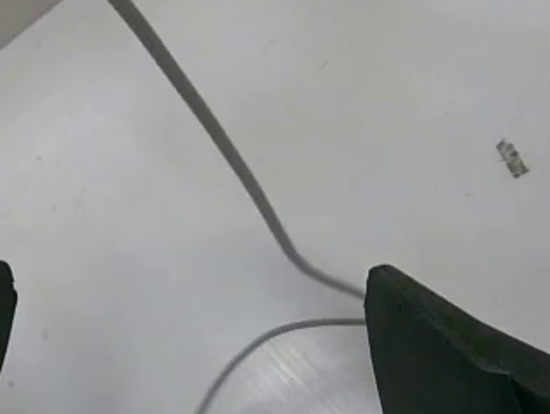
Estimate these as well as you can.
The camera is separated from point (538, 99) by 46.2 cm.
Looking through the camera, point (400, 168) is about 46.5 cm away.
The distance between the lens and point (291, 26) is 59.4 cm.
